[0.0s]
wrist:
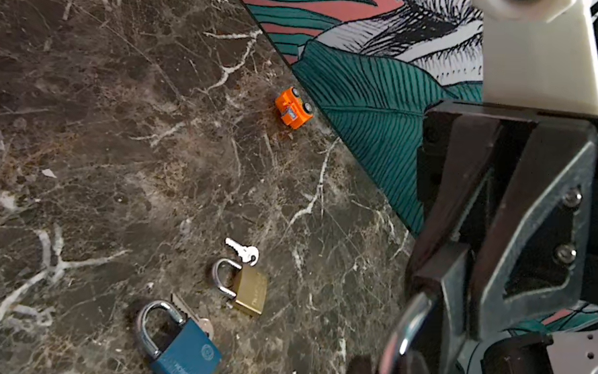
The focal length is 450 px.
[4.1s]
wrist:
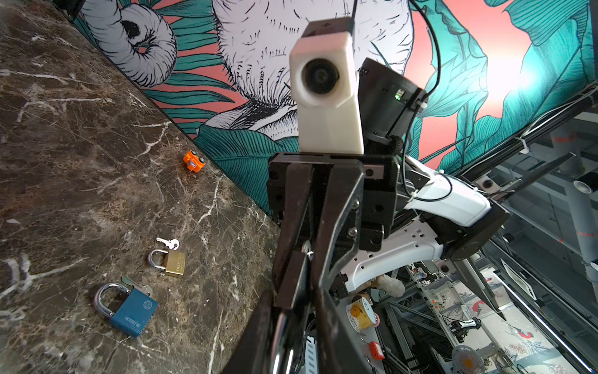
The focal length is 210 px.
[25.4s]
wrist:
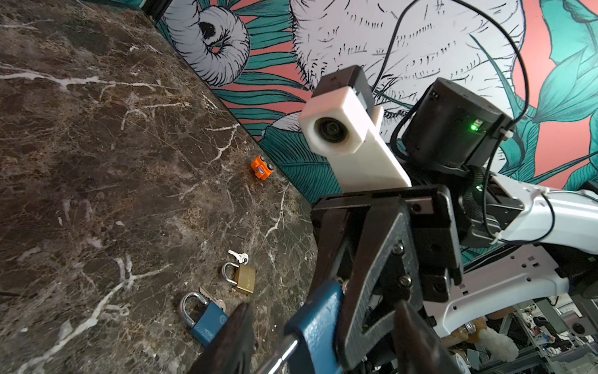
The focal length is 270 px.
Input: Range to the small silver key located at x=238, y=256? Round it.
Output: 16 inches
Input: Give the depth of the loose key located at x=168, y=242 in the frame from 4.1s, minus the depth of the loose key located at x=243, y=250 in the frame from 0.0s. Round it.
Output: -4 inches
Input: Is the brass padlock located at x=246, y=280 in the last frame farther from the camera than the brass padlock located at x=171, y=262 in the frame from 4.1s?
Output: yes
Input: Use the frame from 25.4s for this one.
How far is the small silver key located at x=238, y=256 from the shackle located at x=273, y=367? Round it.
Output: 13 inches
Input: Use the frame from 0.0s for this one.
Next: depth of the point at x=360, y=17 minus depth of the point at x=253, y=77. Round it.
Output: 4 inches
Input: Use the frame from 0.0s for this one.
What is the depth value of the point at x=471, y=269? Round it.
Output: 5 inches
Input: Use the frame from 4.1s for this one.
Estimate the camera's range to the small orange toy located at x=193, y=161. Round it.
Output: 18 inches
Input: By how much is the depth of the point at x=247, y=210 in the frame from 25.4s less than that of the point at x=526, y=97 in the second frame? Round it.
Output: 4 inches
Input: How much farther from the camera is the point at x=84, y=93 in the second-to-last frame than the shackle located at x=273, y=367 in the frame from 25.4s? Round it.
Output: 10 inches
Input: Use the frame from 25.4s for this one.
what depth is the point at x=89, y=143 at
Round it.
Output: 13 inches
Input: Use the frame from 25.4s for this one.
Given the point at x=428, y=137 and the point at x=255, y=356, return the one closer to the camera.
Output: the point at x=428, y=137
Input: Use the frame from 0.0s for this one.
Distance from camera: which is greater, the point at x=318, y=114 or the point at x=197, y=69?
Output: the point at x=318, y=114
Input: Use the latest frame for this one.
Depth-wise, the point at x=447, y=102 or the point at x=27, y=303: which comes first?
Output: the point at x=447, y=102
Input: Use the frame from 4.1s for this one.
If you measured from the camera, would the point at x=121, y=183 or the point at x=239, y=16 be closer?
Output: the point at x=121, y=183
